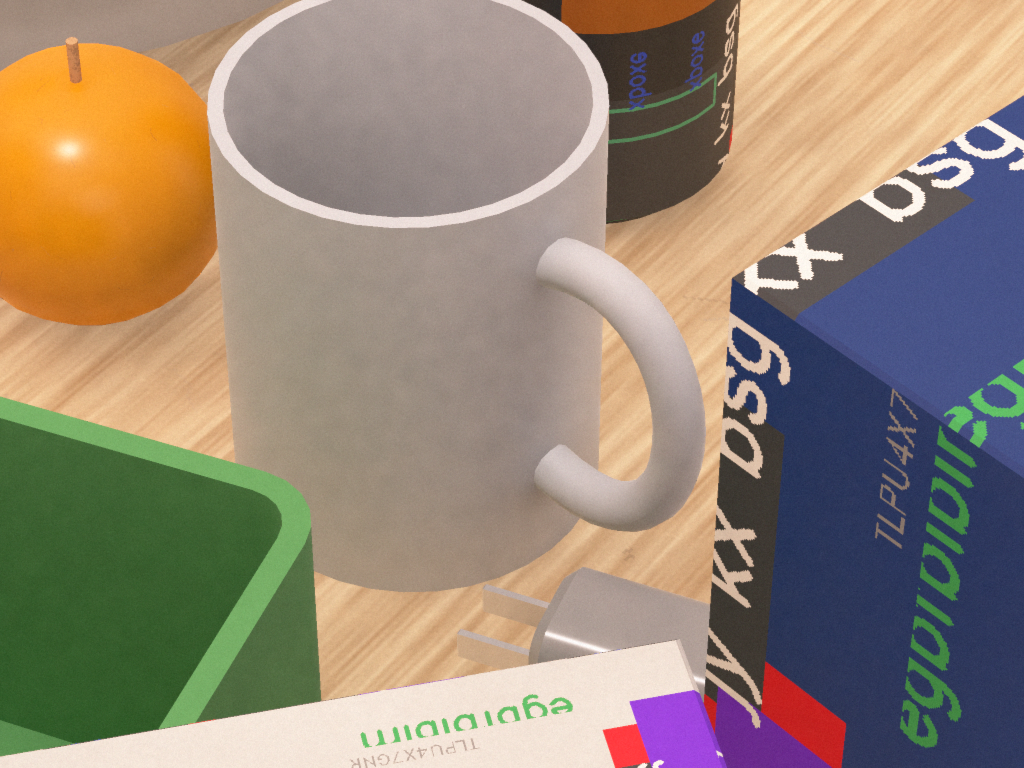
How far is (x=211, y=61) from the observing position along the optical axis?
76.3 cm

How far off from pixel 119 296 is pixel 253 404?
0.197 ft

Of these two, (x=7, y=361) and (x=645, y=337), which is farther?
(x=7, y=361)

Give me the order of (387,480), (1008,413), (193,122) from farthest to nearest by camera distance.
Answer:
1. (193,122)
2. (387,480)
3. (1008,413)

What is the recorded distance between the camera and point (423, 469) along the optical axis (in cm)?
61.1

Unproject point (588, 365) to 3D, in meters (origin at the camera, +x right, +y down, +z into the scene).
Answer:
(0.015, -0.004, 0.623)

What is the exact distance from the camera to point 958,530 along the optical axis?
408mm

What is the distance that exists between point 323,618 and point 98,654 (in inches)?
2.46

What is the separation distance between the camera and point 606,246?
71.3 cm

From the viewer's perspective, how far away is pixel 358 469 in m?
0.61

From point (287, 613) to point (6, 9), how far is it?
288 mm

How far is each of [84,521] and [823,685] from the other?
0.527 ft

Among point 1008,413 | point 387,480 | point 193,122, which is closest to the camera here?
point 1008,413

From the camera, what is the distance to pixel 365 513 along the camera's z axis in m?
0.62

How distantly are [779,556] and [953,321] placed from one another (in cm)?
4.9

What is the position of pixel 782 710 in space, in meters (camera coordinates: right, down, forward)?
(0.040, 0.048, 0.462)

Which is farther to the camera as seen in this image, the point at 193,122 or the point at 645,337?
the point at 193,122

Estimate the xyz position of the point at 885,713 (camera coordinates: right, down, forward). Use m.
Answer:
(0.052, 0.046, 0.442)

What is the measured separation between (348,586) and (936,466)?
0.815 ft

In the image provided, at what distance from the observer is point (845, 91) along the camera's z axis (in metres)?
0.76

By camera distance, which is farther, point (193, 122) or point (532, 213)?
point (193, 122)

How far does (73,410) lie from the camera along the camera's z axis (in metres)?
0.67

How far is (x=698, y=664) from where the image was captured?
0.58m
